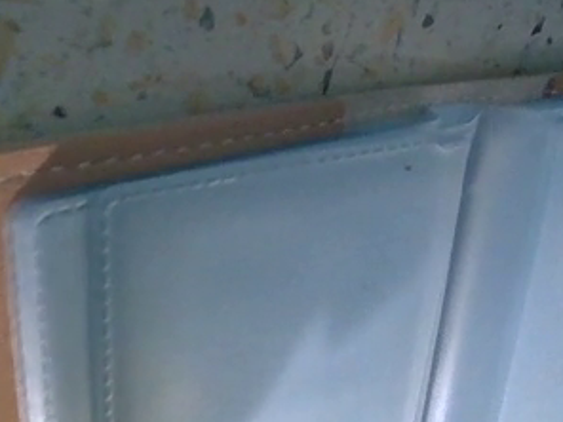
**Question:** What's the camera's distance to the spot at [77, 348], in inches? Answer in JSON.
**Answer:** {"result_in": 3.1}

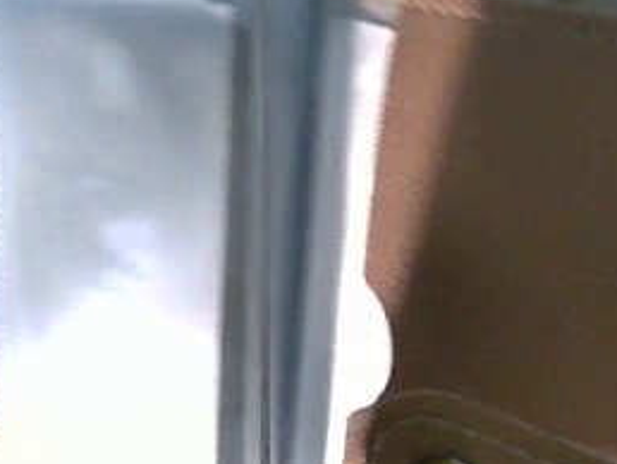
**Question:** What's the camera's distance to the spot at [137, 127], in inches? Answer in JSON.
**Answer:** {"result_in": 5.8}

